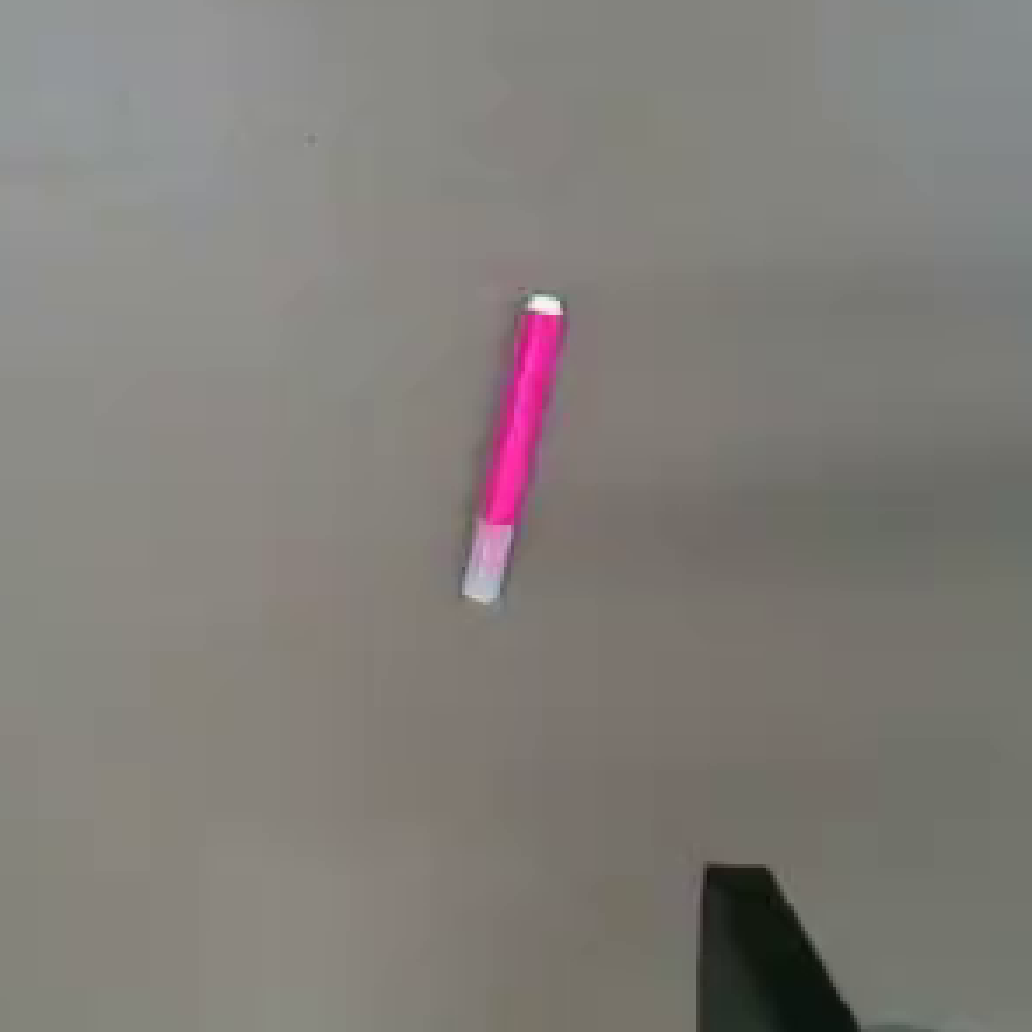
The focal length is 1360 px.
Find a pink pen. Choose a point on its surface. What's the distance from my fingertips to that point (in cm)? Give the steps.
Where the fingertips would meet: at (308, 886), depth: about 15.6 cm
Pink pen: at (540, 320), depth: about 55.6 cm
Ahead = object depth - fingertip depth = 55.6 - 15.6 = 40.0 cm
Right of the fingertips: about 7.4 cm
Down from the fingertips: about -10.2 cm
Straight-line distance = sqrt(ahead^2 + right^2 + down^2) = sqrt(40.0^2 + 7.4^2 + (-10.2)^2) = 41.9 cm
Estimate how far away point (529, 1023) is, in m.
0.627
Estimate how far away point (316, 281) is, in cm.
56.8
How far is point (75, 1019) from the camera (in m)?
0.636
